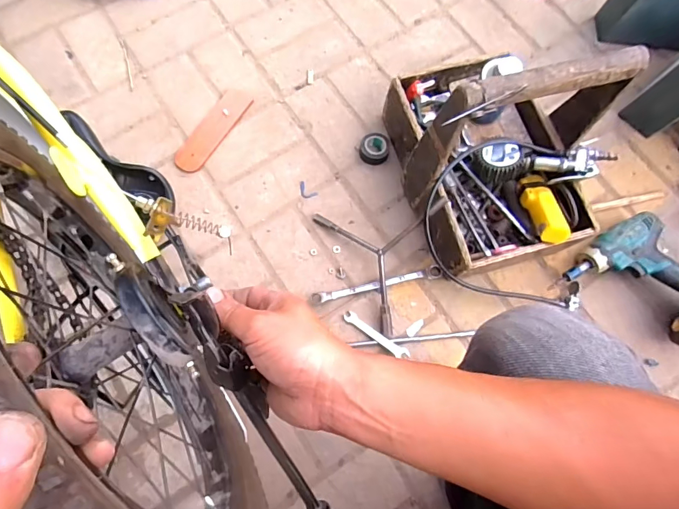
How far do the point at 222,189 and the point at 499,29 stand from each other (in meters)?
0.653

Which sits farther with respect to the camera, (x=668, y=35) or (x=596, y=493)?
(x=668, y=35)

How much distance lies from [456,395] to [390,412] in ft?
0.130

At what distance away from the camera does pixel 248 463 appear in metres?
0.377

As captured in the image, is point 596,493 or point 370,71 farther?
point 370,71

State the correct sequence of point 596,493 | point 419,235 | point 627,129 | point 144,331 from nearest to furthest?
point 596,493 < point 144,331 < point 419,235 < point 627,129

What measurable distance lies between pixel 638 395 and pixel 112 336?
0.336 metres

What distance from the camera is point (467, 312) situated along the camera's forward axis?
0.702m

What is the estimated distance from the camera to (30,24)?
2.611 ft

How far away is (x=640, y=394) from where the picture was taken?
0.249 m

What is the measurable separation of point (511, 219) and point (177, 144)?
59.8cm

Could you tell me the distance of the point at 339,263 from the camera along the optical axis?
2.351 ft

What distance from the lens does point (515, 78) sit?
0.502m

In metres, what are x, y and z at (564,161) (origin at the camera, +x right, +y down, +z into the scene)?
(0.343, -0.142, 0.665)

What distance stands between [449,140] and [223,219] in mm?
395

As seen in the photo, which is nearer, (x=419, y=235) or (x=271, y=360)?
(x=271, y=360)

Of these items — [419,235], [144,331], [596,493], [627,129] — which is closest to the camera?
[596,493]

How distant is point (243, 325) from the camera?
0.273 meters

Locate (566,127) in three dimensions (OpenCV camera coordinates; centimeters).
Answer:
(34.6, -19.6, 66.6)

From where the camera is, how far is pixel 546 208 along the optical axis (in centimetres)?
65.2

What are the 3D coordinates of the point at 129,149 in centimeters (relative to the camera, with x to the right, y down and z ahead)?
(-38.8, -19.4, 74.0)

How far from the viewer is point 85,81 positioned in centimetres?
77.2

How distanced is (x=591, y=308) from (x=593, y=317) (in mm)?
16
